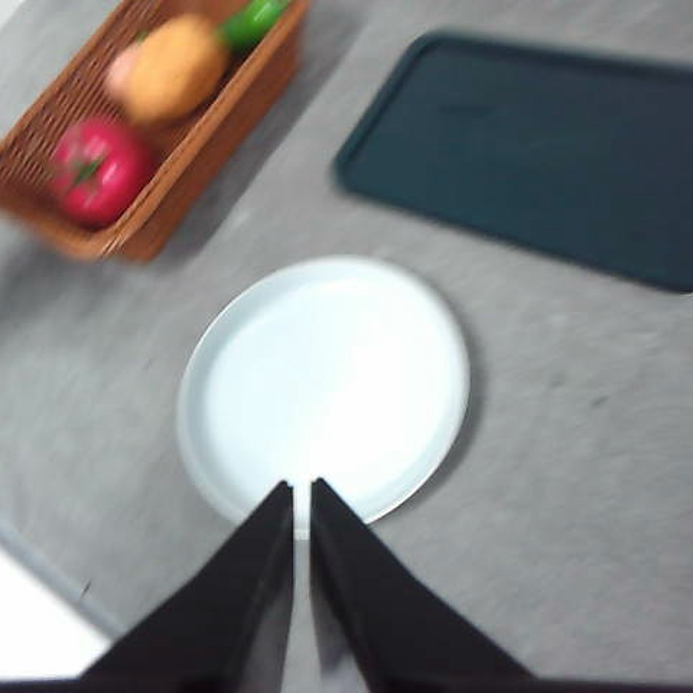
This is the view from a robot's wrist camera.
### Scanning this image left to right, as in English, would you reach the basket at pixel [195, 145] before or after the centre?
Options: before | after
before

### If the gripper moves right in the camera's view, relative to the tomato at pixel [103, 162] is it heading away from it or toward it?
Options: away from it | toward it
away from it

